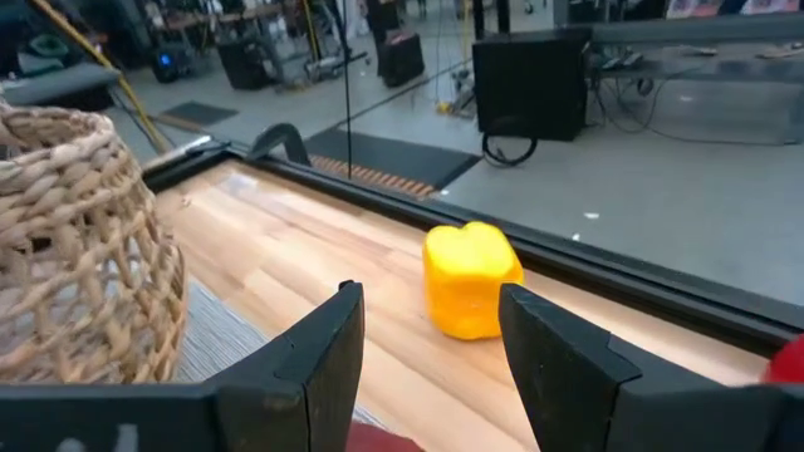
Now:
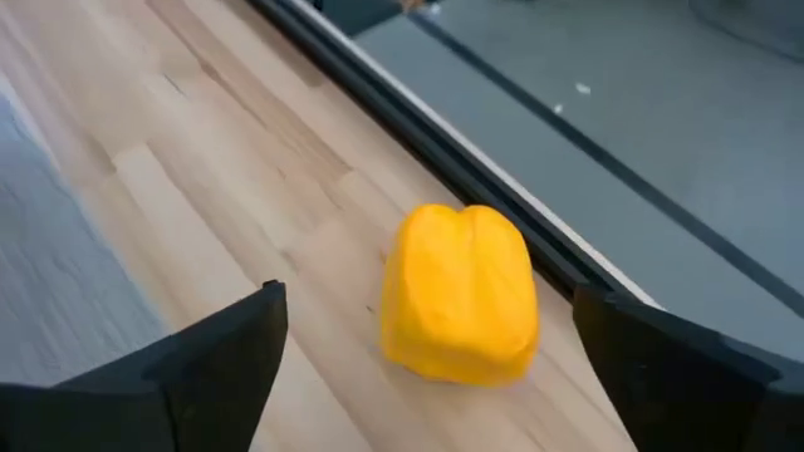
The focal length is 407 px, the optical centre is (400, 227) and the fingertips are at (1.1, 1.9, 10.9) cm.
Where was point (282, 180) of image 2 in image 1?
[348, 266]
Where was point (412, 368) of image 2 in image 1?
[455, 334]
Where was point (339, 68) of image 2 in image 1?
[373, 199]
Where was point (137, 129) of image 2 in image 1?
[254, 263]
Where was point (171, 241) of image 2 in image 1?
[284, 311]
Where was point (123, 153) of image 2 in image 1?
[248, 276]
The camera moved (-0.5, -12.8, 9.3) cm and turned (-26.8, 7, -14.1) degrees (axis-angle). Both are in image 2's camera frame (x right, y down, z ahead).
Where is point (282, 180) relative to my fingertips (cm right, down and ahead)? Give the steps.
Match in image 1: (348, 266)
Lens distortion: small
Without the rotation = (348, 266) rotated by (26.8, -7, 14.1) degrees = (306, 46)
Shift in y = 46 − 180 = -134 px
Pixels from centre = 46 − 227 = -181 px
Depth = (focal length × move down − pixels from centre × move ahead) ÷ shift = (407 × (-12.8) − (-181) × 9.3) ÷ (-134) = (-5209.6 − (-1683.3)) ÷ (-134) = -3526.3 ÷ (-134) = 26.3 cm
Right of the camera = (x − centre x) × depth ÷ focal length = (282 − 400) × 26.3 ÷ 407 = -7.6 cm
Down from the camera = (y − centre y) × depth ÷ focal length = (180 − 227) × 26.3 ÷ 407 = -3.0 cm
Offset = (right, down, depth) − fingertips = (-7.6, -3.0, 26.3) − (1.1, 1.9, 10.9) = (-8.7, -4.9, 15.4) cm
Would closing now pinch that exact spot? no
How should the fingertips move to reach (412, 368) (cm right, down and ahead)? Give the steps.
Match in image 1: (455, 334)
Lens distortion: small
Without the rotation = (455, 334) rotated by (26.8, -7, 14.1) degrees = (400, 145)
Shift in y = 145 − 368 = -223 px
Pixels from centre = 145 − 227 = -82 px
Depth = (focal length × move down − pixels from centre × move ahead) ÷ shift = (407 × (-12.8) − (-82) × 9.3) ÷ (-223) = (-5209.6 − (-762.6)) ÷ (-223) = -4447 ÷ (-223) = 19.9 cm
Right of the camera = (x − centre x) × depth ÷ focal length = (412 − 400) × 19.9 ÷ 407 = 0.6 cm
Down from the camera = (y − centre y) × depth ÷ focal length = (368 − 227) × 19.9 ÷ 407 = 6.9 cm
Offset = (right, down, depth) − fingertips = (0.6, 6.9, 19.9) − (1.1, 1.9, 10.9) = (-0.5, 5.0, 9.0) cm
Would closing now pinch that exact spot? no
